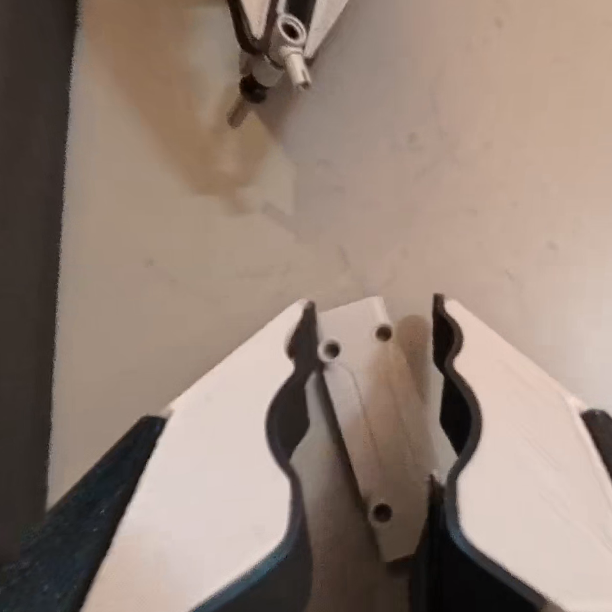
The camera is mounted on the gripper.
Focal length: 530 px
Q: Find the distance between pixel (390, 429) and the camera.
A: about 15.1 cm
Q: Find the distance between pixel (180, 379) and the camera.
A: about 16.7 cm
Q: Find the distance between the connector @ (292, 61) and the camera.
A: about 13.4 cm
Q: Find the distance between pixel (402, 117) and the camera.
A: about 18.5 cm
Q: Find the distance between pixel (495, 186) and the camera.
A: about 17.1 cm
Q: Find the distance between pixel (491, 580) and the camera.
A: about 6.2 cm
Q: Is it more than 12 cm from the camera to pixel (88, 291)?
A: yes
